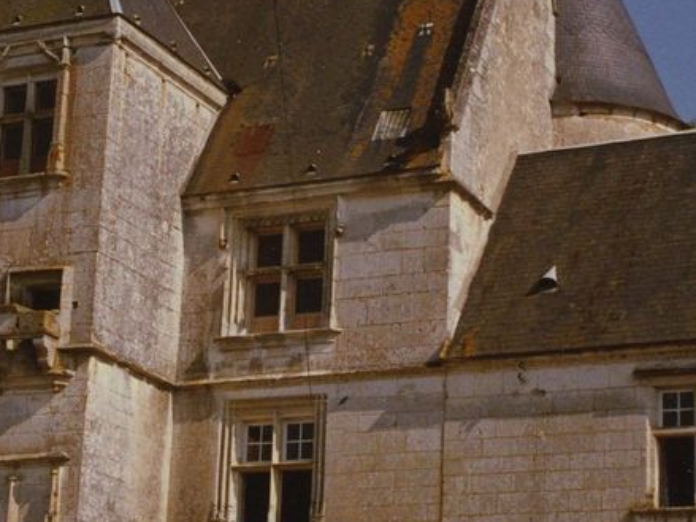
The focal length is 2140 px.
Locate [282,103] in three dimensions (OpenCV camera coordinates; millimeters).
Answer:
(-860, -2076, 28326)

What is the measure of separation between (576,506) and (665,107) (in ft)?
33.6

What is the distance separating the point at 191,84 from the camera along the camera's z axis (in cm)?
2814

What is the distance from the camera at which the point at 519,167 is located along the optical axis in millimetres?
28271

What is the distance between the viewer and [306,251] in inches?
1060

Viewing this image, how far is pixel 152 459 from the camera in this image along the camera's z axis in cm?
2623

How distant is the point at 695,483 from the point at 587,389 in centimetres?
165

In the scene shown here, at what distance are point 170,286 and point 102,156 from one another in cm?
194

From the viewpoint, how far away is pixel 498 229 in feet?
89.3

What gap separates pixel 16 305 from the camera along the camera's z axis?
84.2 feet

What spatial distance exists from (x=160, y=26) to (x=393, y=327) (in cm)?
548

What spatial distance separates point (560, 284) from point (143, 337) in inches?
202

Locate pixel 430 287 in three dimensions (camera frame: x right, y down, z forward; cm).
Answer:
(98, 32, 2565)

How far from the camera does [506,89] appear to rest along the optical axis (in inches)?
1115

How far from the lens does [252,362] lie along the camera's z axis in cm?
2643

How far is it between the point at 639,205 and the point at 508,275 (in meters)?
1.99

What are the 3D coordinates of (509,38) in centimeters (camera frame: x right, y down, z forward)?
(214, -294, 2845)

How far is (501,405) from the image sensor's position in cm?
2481
